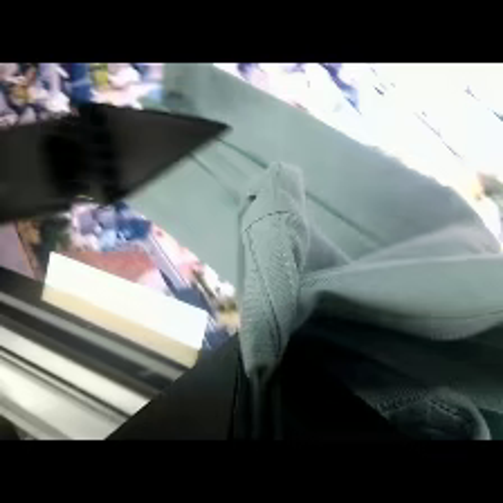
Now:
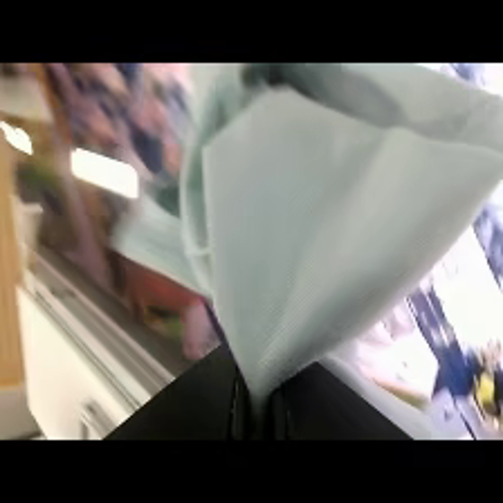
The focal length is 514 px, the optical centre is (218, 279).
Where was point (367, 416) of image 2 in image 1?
on the gripper
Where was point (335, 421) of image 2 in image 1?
on the gripper
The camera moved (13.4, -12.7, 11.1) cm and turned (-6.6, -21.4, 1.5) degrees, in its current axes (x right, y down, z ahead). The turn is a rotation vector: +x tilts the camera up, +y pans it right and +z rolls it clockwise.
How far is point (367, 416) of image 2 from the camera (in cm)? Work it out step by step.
In image 1: it moves with the camera, so can't triangulate
Depth ≈ 11.2 cm
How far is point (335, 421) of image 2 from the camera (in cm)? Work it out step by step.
In image 1: it moves with the camera, so can't triangulate
Depth ≈ 11.0 cm
